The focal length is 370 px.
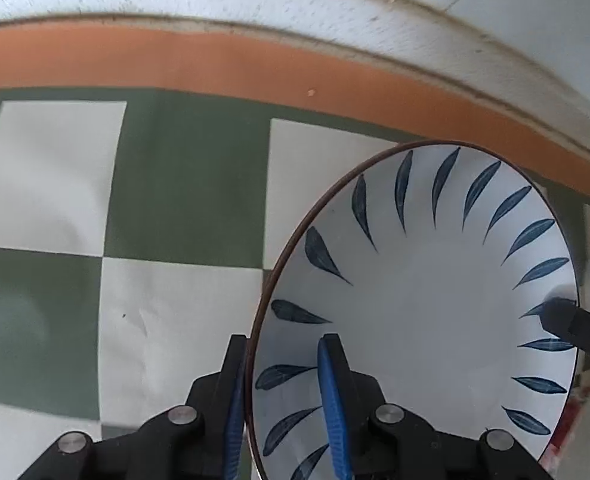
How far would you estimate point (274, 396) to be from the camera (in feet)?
0.385

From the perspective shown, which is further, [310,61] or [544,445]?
[310,61]

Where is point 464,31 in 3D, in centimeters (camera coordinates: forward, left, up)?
(18.9, -11.0, 13.3)

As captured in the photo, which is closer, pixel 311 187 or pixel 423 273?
pixel 423 273

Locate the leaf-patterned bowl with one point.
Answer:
(429, 297)

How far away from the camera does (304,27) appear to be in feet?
0.630

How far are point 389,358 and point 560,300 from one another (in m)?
0.101

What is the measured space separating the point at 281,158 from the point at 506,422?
18.2 cm

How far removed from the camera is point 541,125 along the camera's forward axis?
263mm

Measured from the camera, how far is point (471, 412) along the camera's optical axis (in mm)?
147

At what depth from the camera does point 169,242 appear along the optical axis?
0.166 m

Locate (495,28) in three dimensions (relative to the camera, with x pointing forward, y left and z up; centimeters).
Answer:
(18.1, -13.0, 13.6)

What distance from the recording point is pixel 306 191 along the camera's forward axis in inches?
7.44

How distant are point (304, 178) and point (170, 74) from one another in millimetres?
92

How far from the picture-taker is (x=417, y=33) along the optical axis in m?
0.193

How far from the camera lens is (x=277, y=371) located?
4.68 inches

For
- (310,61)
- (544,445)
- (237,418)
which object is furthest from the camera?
(310,61)

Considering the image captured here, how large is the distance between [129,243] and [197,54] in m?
0.110
